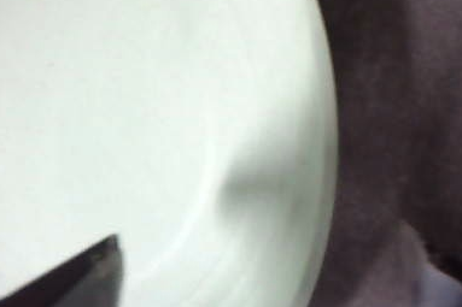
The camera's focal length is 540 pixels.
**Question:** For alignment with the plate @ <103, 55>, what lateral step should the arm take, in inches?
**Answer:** 1.9 in to the left

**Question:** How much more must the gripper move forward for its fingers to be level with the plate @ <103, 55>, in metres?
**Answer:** 0.044 m

